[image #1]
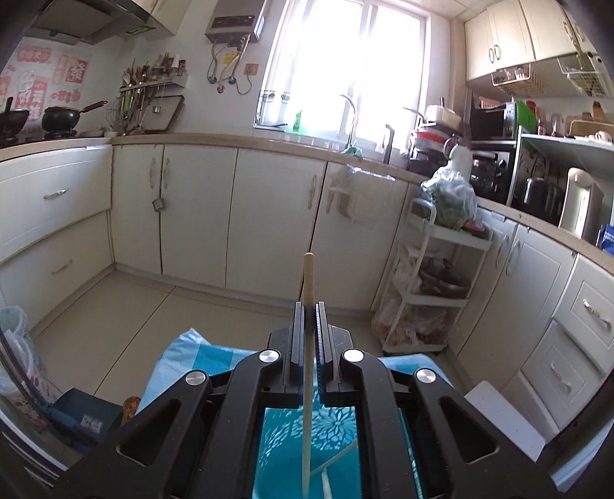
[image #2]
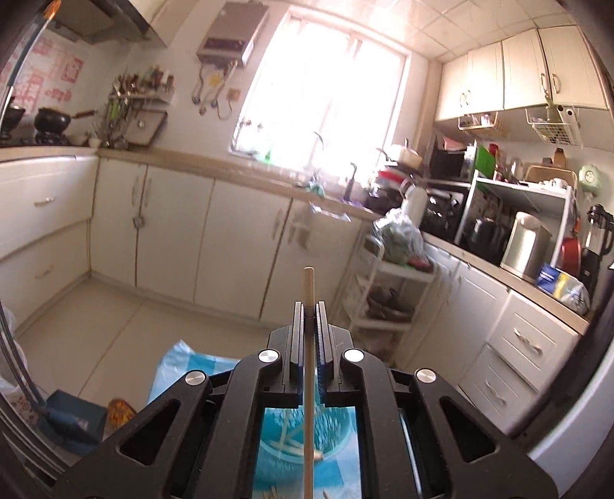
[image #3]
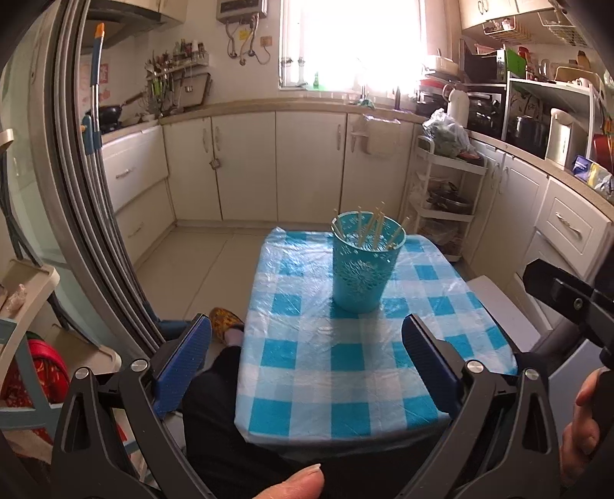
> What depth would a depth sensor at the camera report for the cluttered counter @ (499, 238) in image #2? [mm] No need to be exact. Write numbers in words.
nine hundred sixteen millimetres
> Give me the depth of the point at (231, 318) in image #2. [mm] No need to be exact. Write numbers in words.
one thousand two hundred sixteen millimetres
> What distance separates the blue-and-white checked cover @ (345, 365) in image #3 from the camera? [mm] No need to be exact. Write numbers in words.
three hundred forty-six millimetres
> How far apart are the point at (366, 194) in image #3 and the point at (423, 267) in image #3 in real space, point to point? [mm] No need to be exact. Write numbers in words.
eight hundred twenty-nine millimetres
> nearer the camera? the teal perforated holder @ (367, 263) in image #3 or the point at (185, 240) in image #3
the teal perforated holder @ (367, 263) in image #3
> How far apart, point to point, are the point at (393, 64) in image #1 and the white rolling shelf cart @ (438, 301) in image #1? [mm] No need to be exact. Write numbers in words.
one thousand five hundred seventy-eight millimetres
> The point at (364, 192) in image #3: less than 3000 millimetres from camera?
yep
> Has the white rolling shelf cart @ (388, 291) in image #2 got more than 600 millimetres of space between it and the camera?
yep
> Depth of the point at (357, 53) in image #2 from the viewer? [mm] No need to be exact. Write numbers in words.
one thousand three hundred ninety-seven millimetres
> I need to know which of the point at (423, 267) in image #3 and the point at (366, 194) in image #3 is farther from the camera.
the point at (366, 194) in image #3
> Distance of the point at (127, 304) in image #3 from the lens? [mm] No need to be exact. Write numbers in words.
three hundred twenty-six millimetres
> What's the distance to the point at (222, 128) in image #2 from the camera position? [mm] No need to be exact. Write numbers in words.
one thousand three hundred seventy-four millimetres
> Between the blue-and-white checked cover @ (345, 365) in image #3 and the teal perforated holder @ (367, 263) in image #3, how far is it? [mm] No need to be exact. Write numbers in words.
one hundred sixty-eight millimetres
